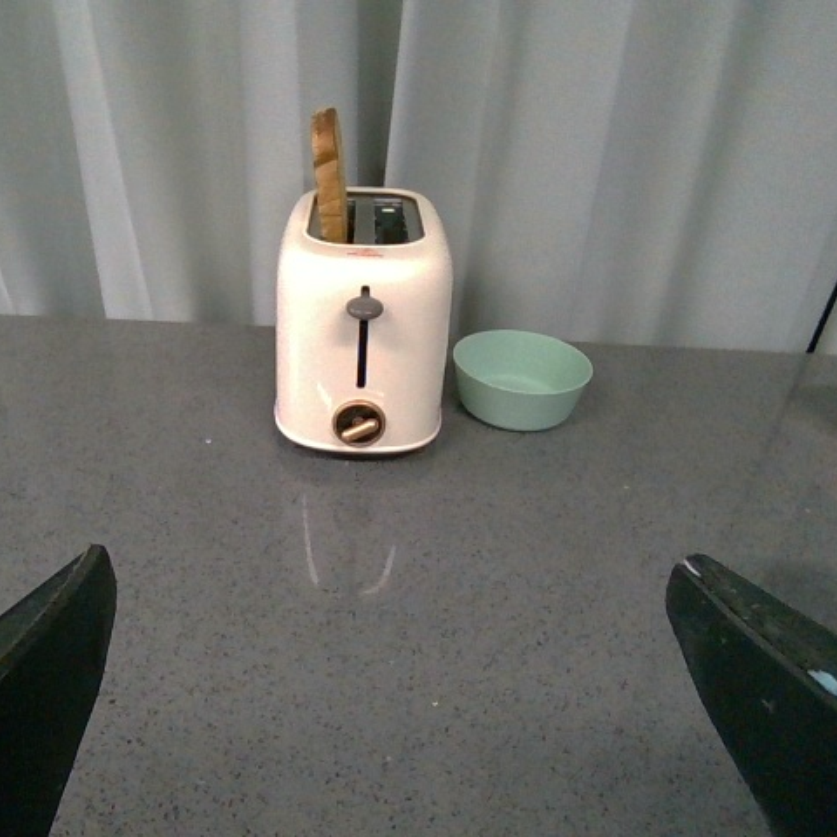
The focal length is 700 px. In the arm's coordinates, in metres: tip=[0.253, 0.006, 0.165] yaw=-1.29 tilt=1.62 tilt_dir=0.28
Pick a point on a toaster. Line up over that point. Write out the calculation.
Toaster: pixel (365, 306)
Spot straight below the gripper: below the picture
Offset right in the picture ≈ 0.021 m
Offset up in the picture ≈ 0.365 m
Picture right, in the arm's axes = (cos(yaw), sin(yaw)) = (cos(-1.29), sin(-1.29)) = (0.277, -0.961)
Picture up, in the arm's axes = (-sin(yaw), cos(yaw)) = (0.961, 0.277)
Move = offset right * picture right + offset up * picture up = 0.021 * (0.277, -0.961) + 0.365 * (0.961, 0.277) = (0.357, 0.081) m
Target = tip + move = (0.253, 0.006) + (0.357, 0.081) = (0.610, 0.087) m
Distance to move = sqrt(0.357^2 + 0.081^2) = 0.366 m
Lined up to begin with (within 0.02 m)? 0.366 >= 0.02, so no
